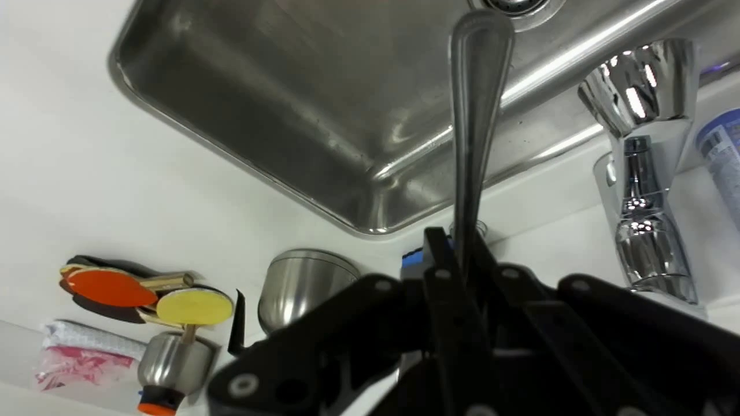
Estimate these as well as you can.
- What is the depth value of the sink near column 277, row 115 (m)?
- Around 0.623 meters.
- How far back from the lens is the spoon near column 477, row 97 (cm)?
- 14.8 centimeters from the camera.
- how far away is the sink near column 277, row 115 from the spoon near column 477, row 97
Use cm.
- The distance is about 51.6 centimeters.
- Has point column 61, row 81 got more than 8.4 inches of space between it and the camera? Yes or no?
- yes
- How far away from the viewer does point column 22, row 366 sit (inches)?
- 43.0 inches.
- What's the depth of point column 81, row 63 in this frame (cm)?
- Looks like 45.5 centimeters.
